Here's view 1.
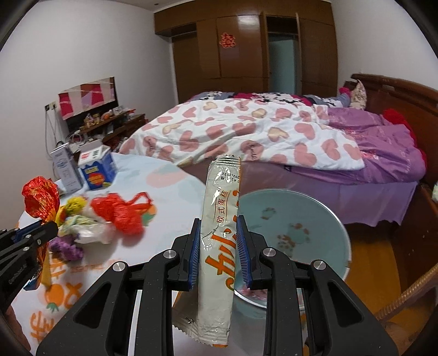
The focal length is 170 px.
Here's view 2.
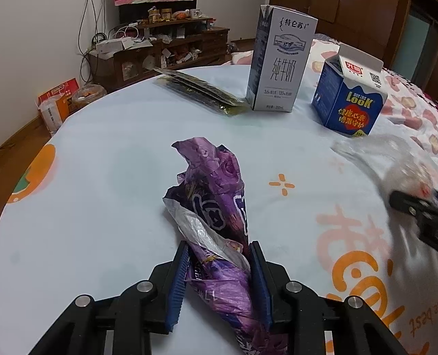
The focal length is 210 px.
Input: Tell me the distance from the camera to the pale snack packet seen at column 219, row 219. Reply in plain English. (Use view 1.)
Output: The distance from the camera to the pale snack packet seen at column 219, row 219 comes out to 0.116 metres.
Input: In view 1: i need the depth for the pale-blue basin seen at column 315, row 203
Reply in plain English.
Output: The pale-blue basin seen at column 315, row 203 lies at roughly 0.265 metres from the camera.
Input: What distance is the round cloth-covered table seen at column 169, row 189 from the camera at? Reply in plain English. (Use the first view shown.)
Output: The image puts the round cloth-covered table seen at column 169, row 189 at a depth of 0.302 metres.
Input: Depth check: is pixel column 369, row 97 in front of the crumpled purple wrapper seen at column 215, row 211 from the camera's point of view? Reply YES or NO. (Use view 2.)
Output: NO
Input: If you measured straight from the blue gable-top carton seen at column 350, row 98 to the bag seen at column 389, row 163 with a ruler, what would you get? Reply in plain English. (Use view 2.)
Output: The actual distance between the blue gable-top carton seen at column 350, row 98 and the bag seen at column 389, row 163 is close to 0.096 metres.
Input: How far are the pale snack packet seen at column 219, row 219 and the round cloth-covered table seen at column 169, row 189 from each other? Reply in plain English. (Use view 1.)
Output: The 3D distance between the pale snack packet seen at column 219, row 219 and the round cloth-covered table seen at column 169, row 189 comes to 0.206 metres.
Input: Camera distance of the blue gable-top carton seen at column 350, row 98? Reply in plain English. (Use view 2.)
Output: From where the picture was taken, the blue gable-top carton seen at column 350, row 98 is about 0.202 metres away.
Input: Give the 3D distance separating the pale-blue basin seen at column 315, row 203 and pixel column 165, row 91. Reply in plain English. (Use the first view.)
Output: The distance from the pale-blue basin seen at column 315, row 203 to pixel column 165, row 91 is 3.975 metres.
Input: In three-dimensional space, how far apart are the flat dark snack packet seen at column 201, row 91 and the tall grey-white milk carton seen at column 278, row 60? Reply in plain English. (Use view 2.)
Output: The flat dark snack packet seen at column 201, row 91 and the tall grey-white milk carton seen at column 278, row 60 sit about 0.094 metres from each other.
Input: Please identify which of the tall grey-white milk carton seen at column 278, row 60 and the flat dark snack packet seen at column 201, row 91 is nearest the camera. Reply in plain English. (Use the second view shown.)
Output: Depth-wise, of the tall grey-white milk carton seen at column 278, row 60 and the flat dark snack packet seen at column 201, row 91, the nearer is the tall grey-white milk carton.
